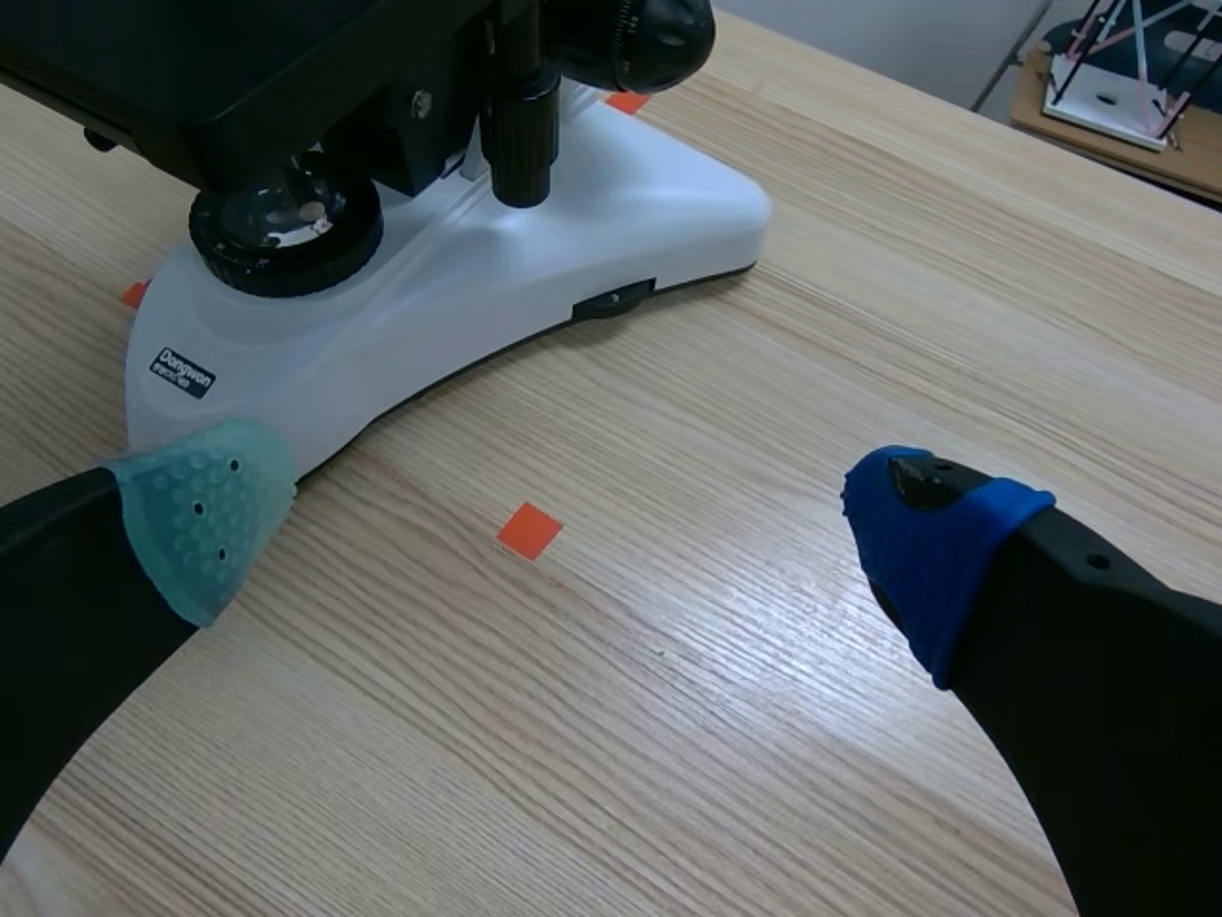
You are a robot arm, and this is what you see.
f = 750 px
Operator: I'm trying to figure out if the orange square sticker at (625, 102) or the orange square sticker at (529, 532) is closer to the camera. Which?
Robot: The orange square sticker at (529, 532)
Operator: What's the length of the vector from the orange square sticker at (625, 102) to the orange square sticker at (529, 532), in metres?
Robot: Around 0.279 meters
